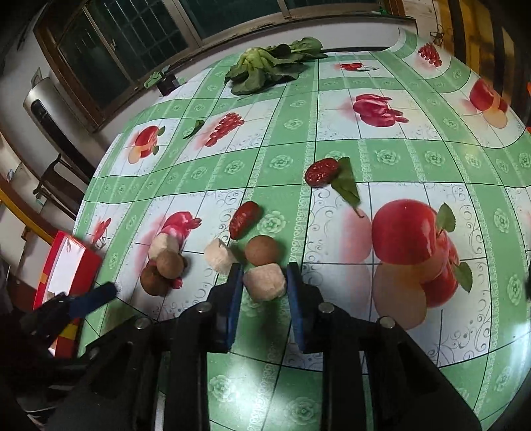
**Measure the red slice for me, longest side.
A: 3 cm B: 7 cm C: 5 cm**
A

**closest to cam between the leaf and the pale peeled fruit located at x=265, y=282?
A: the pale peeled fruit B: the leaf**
A

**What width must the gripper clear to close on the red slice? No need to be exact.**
2 cm

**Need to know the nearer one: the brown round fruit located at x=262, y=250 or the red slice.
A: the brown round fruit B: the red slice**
A

